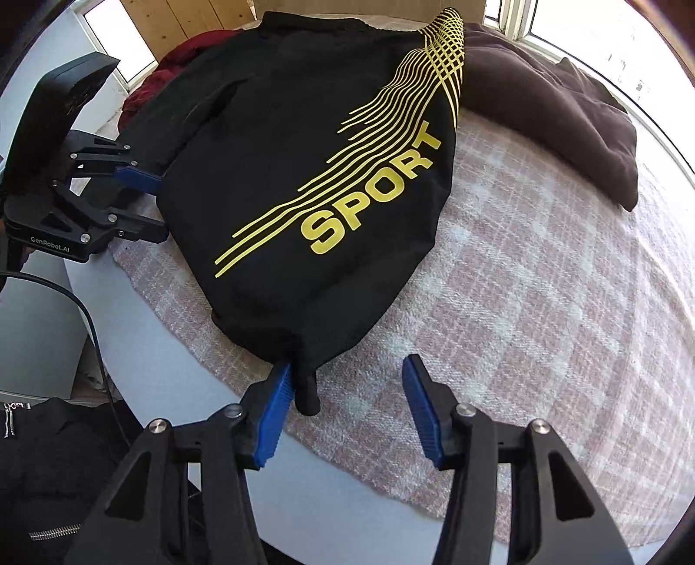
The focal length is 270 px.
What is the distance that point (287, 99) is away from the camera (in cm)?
19.7

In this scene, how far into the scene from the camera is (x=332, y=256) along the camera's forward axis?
0.474 ft

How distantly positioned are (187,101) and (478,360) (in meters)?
0.414

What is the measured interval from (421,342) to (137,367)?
20.4cm

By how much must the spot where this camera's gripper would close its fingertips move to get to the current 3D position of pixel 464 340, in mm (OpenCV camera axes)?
(62, -8, 6)

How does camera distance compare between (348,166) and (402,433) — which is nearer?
(402,433)

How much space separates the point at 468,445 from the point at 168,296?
0.199 m

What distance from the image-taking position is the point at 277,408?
0.294ft

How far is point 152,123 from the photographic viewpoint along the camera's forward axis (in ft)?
0.759

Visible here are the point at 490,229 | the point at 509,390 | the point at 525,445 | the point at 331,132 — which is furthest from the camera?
the point at 331,132

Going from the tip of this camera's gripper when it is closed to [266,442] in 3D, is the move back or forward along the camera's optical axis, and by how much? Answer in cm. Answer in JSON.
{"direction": "back", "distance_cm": 5.7}

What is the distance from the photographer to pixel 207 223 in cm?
16.0

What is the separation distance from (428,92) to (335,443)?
0.244 metres

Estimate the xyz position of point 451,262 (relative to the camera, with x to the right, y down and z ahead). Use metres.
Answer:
(0.060, -0.016, 0.149)

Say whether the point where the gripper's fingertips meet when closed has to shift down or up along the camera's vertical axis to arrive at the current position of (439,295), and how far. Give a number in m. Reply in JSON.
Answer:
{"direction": "up", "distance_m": 0.033}

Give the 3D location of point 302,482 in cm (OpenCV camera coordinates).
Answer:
(-2.7, 10.9, 12.0)

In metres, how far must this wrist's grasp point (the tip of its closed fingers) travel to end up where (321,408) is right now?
0.032

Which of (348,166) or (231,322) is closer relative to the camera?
(231,322)

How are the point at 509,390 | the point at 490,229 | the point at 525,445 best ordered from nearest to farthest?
the point at 525,445, the point at 509,390, the point at 490,229

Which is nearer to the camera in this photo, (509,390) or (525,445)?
(525,445)

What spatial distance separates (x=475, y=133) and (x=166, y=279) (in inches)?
10.78

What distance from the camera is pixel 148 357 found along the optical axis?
0.494 ft

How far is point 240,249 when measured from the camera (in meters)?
0.149

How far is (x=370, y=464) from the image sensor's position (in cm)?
12.1

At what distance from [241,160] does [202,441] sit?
19.0cm

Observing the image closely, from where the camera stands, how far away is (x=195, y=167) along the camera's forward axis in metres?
0.180

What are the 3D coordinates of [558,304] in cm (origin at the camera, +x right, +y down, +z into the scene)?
(13.4, 0.9, 13.3)
